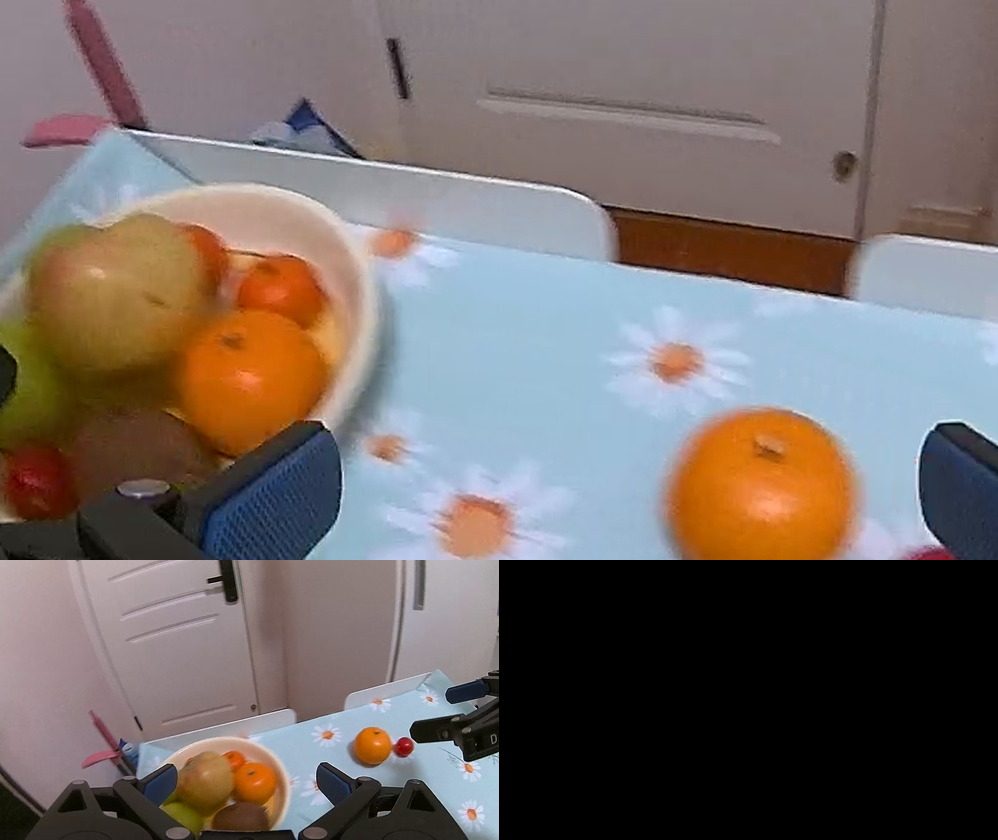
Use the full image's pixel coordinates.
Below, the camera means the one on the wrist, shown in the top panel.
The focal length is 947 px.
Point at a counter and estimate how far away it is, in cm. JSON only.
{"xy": [560, 343], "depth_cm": 37.5}
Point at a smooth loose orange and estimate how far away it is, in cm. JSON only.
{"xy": [763, 499], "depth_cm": 26.7}
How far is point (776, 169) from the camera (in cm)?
145.0
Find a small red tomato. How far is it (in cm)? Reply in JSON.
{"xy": [41, 479], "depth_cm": 29.1}
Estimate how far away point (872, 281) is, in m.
0.370
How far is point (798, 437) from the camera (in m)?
0.280
